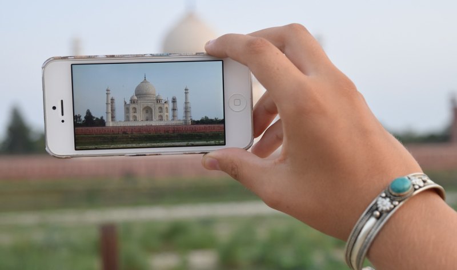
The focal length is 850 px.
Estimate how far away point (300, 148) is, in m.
0.407
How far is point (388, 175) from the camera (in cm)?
39.7
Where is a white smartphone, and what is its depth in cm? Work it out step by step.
Position in the image: (145, 105)
Opposite edges: (44, 105), (251, 103)
Apparent span = √((251 - 44)² + (105 - 103)²) = 207 px
Real span ≈ 12.4 cm
Distance = focal length × real span / apparent span = 850 × 12.4 / 207 = 50.9 cm
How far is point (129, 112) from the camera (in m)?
0.501
